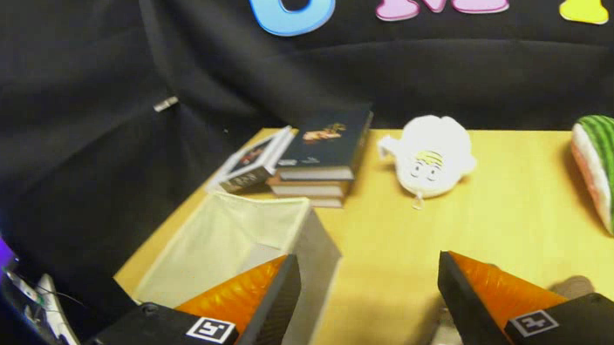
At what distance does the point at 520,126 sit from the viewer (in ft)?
2.249

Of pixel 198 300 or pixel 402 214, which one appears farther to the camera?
pixel 402 214

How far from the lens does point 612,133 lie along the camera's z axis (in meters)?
0.262

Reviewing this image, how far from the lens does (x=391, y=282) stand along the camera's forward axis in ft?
1.337

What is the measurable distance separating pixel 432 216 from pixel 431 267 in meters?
0.122

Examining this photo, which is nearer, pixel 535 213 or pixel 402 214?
pixel 535 213

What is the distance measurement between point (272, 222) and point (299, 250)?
0.108 metres

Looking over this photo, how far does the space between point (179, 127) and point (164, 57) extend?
1.182ft

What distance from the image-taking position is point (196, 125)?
3.828 feet

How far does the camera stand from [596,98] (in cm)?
49.1

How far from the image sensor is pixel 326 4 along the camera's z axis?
68.6 centimetres

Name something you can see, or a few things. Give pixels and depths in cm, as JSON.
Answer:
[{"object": "storage box", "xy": [240, 253], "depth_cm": 51.6}, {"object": "table", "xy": [528, 210], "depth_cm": 39.3}, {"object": "white plush toy", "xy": [430, 158], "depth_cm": 48.3}]

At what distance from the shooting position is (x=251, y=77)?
0.953 meters

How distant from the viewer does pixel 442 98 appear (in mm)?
743

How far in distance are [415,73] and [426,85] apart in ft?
0.173

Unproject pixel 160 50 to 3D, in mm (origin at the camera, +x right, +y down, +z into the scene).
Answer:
(-669, -561, 1021)

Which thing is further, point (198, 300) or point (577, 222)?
point (577, 222)

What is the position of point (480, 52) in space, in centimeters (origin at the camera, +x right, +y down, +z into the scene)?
(45.6, -36.8, 59.9)
